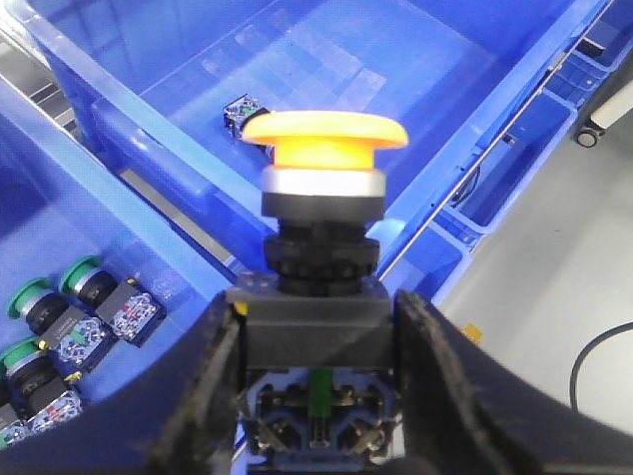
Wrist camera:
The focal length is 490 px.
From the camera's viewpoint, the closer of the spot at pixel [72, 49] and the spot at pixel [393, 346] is the spot at pixel [393, 346].
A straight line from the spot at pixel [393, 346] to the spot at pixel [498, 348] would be 118.7 centimeters long.
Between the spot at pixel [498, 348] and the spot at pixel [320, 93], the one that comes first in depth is the spot at pixel [320, 93].
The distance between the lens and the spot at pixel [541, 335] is 120.6 centimeters.
